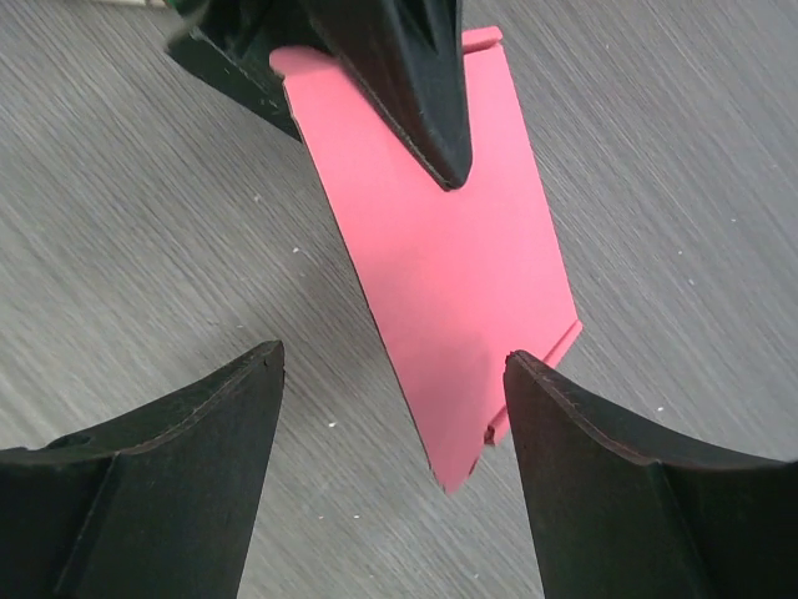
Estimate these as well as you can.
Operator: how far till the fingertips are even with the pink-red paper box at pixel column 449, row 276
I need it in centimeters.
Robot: The pink-red paper box at pixel column 449, row 276: 2.2 centimeters.
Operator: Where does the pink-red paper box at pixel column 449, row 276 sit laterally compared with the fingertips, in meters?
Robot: Probably 0.018 meters right.
